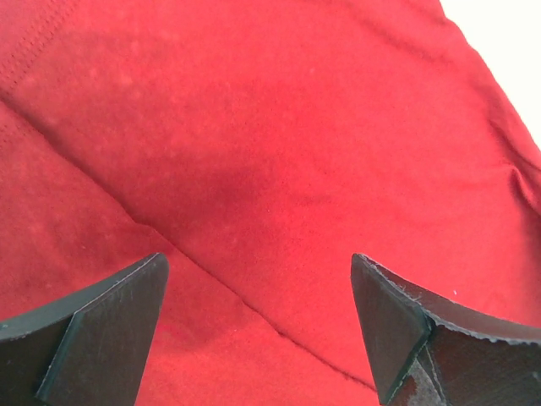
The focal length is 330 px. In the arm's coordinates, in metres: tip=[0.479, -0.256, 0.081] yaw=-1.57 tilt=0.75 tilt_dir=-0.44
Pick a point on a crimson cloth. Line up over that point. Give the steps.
Crimson cloth: at (259, 141)
Spot straight below the gripper: (224, 228)
Offset right in the image ≈ 0.022 m
Offset up in the image ≈ 0.053 m
Image right, in the arm's axes = (cos(yaw), sin(yaw)) = (cos(-1.57), sin(-1.57)) = (0.001, -1.000)
Image up, in the arm's axes = (-sin(yaw), cos(yaw)) = (1.000, 0.001)
Move = offset right × image right + offset up × image up = 0.022 × (0.001, -1.000) + 0.053 × (1.000, 0.001) = (0.053, -0.022) m
Goal = tip + move = (0.479, -0.256) + (0.053, -0.022) = (0.532, -0.278) m
Distance to move = √(0.053² + (-0.022)²) = 0.057 m
Lined up before the move (within 0.02 m)? 0.057 ≥ 0.02, so no
